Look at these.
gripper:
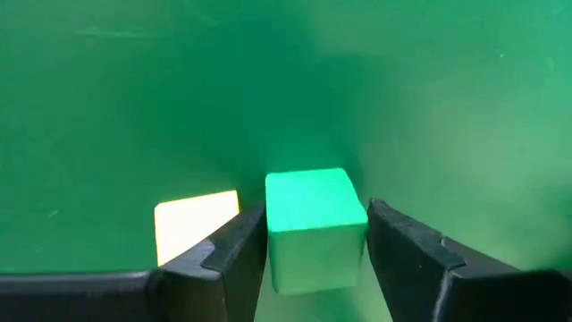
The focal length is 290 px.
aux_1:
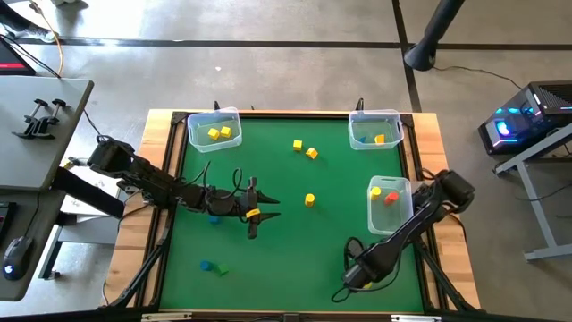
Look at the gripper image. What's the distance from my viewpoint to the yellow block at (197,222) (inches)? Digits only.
4.3
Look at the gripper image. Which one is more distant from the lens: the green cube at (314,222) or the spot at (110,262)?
spot at (110,262)
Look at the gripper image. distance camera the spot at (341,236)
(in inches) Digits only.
3.6
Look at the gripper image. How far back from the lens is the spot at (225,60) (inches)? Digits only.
3.6
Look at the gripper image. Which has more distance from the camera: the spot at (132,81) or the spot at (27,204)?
spot at (27,204)
